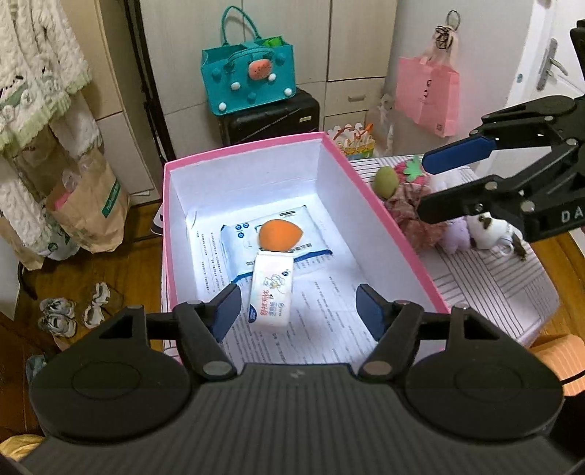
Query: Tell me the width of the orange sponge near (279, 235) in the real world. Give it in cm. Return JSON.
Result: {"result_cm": 4.6}
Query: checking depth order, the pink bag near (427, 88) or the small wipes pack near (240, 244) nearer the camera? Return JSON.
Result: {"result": "small wipes pack"}
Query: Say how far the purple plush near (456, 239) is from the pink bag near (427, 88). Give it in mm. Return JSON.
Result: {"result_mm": 808}
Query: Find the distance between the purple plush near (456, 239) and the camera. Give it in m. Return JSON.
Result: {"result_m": 0.327}
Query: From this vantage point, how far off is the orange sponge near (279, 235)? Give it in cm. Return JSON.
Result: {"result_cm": 29.9}
